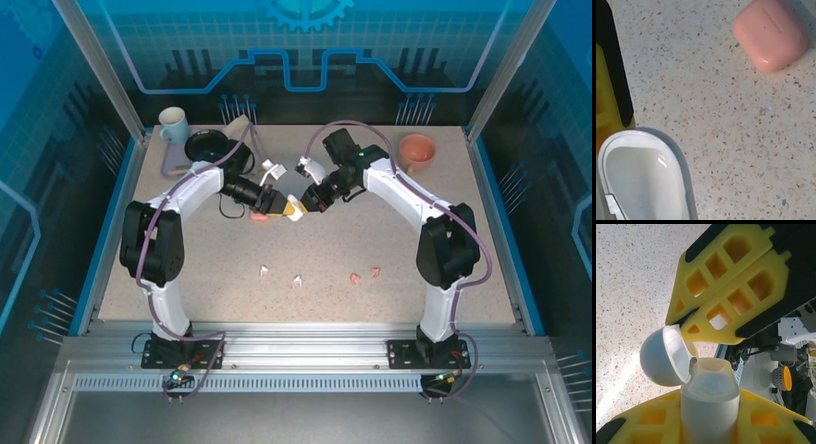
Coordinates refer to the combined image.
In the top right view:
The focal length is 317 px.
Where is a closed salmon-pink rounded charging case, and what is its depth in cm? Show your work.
Pixel: (770, 30)
Opposite edges: (749, 5), (792, 62)
Apparent size = sqrt((792 - 749)^2 + (62 - 5)^2) = 71 px
Actual size ≈ 5.7 cm
Depth = focal length * actual size / apparent size = 317 * 5.7 / 71 = 25.4 cm
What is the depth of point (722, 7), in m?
0.280
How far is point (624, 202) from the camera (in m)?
0.084
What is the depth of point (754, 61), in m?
0.244
